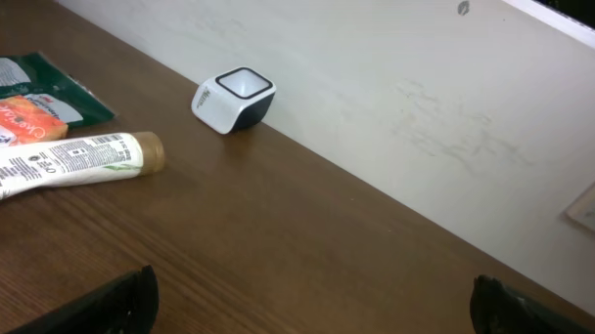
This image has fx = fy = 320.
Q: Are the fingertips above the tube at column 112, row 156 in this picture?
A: No.
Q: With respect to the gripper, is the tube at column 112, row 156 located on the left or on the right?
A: Measured against the claw, the tube at column 112, row 156 lies left.
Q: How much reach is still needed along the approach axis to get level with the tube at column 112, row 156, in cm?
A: Looking down the gripper's axis, the fingertips are behind the tube at column 112, row 156 by 21.0 cm.
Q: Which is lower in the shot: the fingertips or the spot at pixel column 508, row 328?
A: The spot at pixel column 508, row 328 is lower in the shot.
